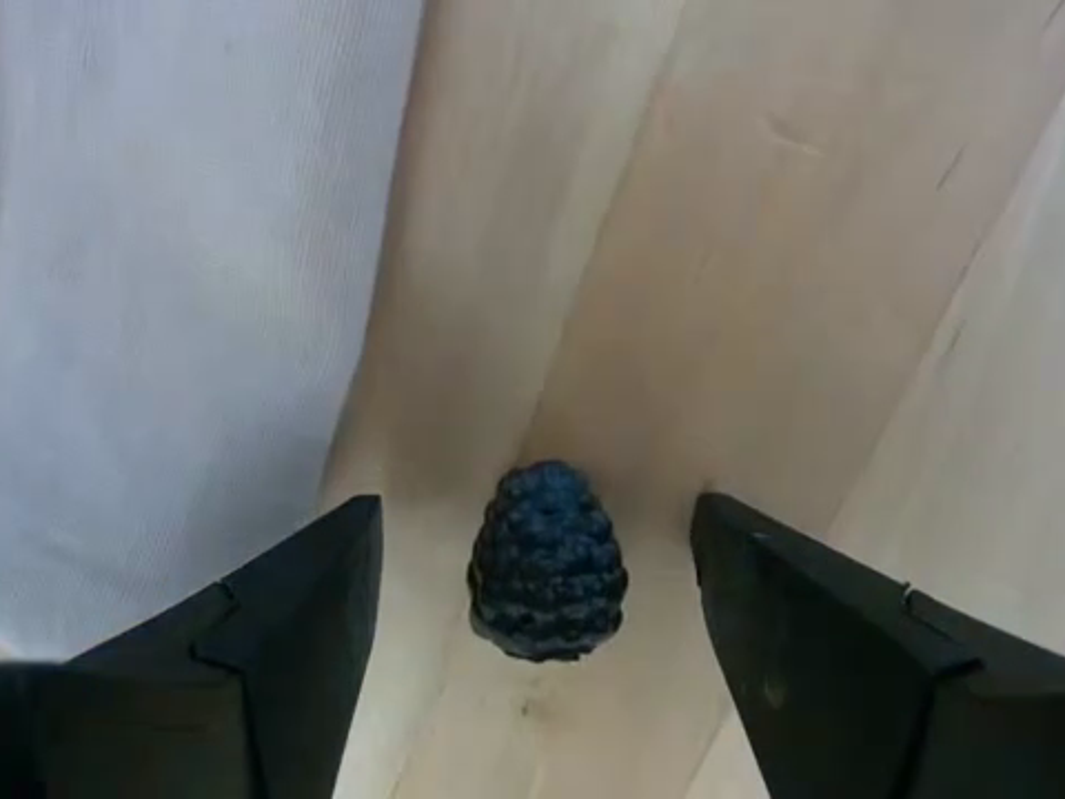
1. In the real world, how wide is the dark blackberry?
21 millimeters
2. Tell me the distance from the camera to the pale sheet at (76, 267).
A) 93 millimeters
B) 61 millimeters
A
